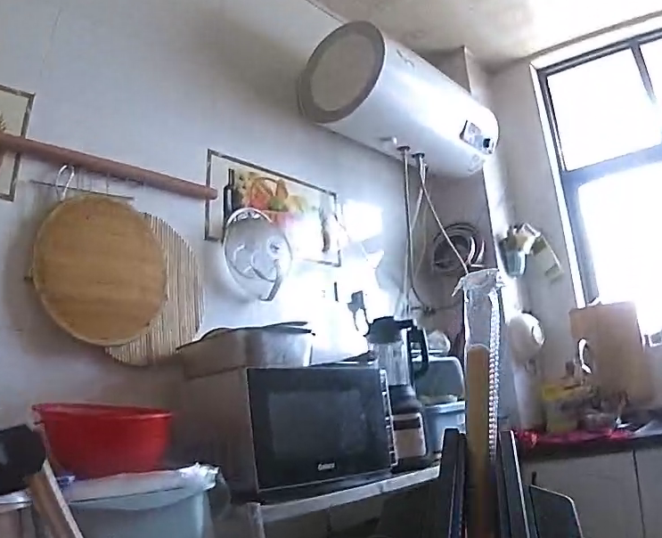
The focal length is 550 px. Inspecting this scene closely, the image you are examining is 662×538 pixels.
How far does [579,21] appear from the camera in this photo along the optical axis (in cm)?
236.6

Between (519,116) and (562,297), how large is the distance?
1000mm

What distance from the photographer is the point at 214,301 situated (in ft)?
5.014

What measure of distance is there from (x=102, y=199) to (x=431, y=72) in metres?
1.298

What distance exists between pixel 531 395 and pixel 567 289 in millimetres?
515

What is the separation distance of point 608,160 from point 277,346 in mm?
1998

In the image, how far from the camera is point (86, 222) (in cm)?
126.3

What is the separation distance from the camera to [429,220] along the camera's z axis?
2.295 m

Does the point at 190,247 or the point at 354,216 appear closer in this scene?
the point at 190,247

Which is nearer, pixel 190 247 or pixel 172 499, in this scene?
pixel 172 499

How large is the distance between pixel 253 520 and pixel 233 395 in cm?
26.3

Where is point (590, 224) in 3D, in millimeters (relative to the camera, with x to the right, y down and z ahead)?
(1224, -228, 2403)

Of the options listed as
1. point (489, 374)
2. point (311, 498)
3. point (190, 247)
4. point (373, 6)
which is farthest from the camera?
point (373, 6)

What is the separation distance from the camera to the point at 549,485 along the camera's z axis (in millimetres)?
1698

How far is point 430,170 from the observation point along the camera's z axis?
232.8 cm

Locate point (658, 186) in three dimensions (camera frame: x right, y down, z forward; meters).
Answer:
(1.489, -0.415, 2.189)

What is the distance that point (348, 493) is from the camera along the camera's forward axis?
45.38 inches

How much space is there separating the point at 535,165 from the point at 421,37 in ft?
2.835

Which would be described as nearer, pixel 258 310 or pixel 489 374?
pixel 489 374

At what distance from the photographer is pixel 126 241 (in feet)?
4.377

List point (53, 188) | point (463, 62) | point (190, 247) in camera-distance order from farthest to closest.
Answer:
point (463, 62)
point (190, 247)
point (53, 188)

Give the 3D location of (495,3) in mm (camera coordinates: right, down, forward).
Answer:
(698, -1270, 2281)

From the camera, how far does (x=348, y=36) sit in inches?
73.64
